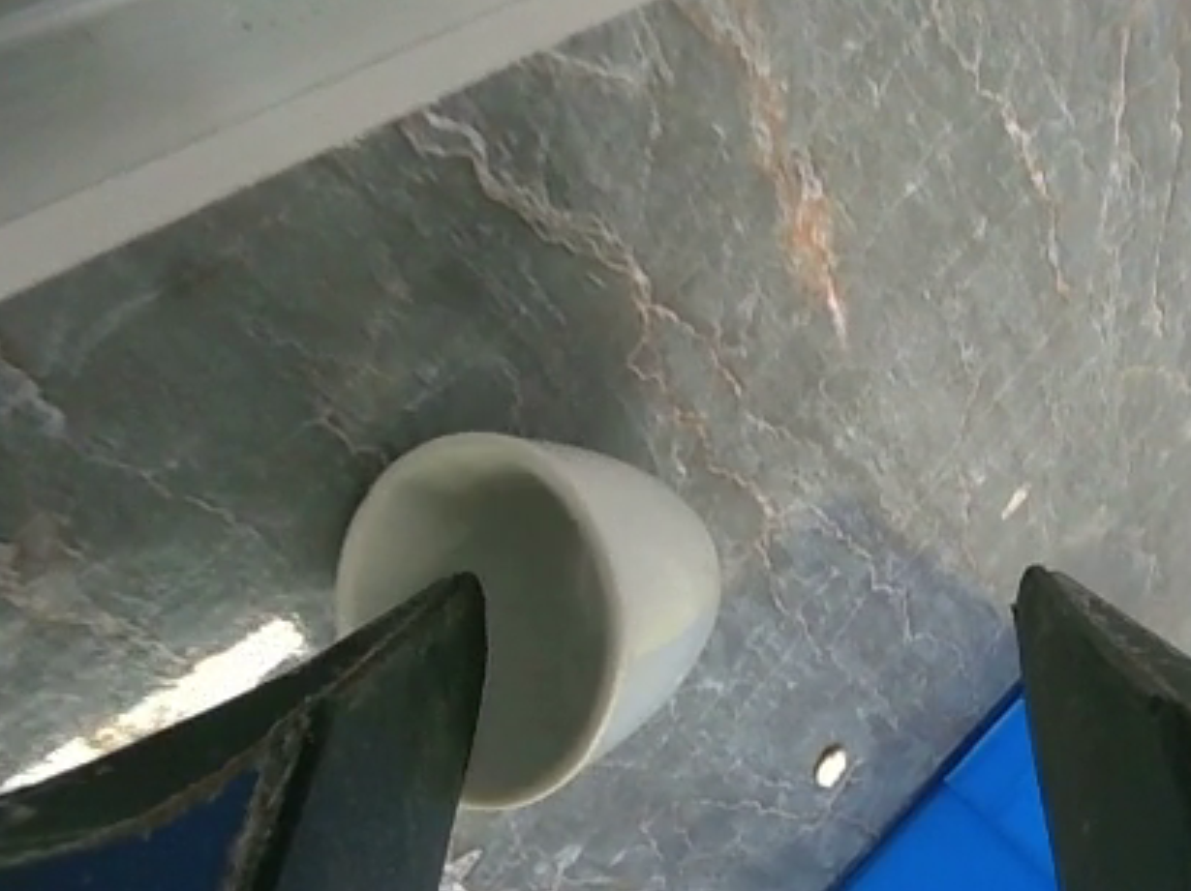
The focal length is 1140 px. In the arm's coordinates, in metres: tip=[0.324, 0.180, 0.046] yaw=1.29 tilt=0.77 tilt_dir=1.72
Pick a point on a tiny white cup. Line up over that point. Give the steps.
Tiny white cup: pixel (640, 587)
Spot straight below the gripper: (673, 501)
Error right in the image ≈ -0.019 m
Error up in the image ≈ 0.008 m (measured in the arm's xy plane; from this camera angle, the point appears below the landing spot)
Image right, in the arm's axes = (cos(yaw), sin(yaw)) = (cos(1.29), sin(1.29)) = (0.277, 0.961)
Image up, in the arm's axes = (-sin(yaw), cos(yaw)) = (-0.961, 0.277)
Move = error right * image right + error up * image up = -0.019 * (0.277, 0.961) + 0.008 * (-0.961, 0.277) = (-0.013, -0.016) m
Target = tip + move = (0.324, 0.180) + (-0.013, -0.016) = (0.311, 0.164) m
Length of the move = sqrt((-0.013)^2 + (-0.016)^2) = 0.021 m
Already lined up (within 0.02 m)? 0.021 >= 0.02, so no
